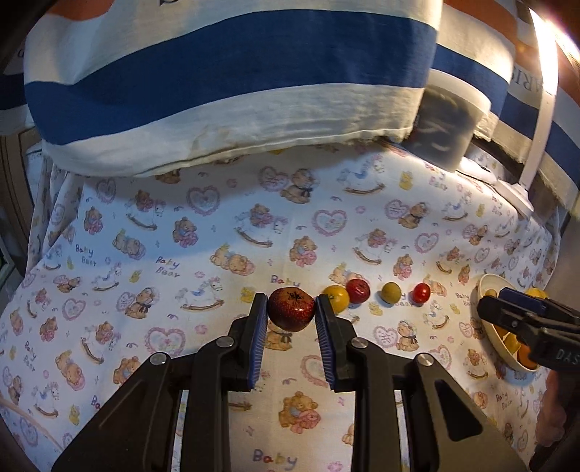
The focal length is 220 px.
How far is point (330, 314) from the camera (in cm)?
9.7
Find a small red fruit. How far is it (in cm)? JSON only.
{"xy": [290, 307], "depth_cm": 10.9}
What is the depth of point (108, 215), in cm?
20.0
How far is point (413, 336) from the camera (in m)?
0.19
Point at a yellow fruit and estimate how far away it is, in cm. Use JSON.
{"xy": [337, 294], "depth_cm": 19.5}
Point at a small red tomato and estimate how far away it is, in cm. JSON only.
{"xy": [359, 291], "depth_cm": 20.8}
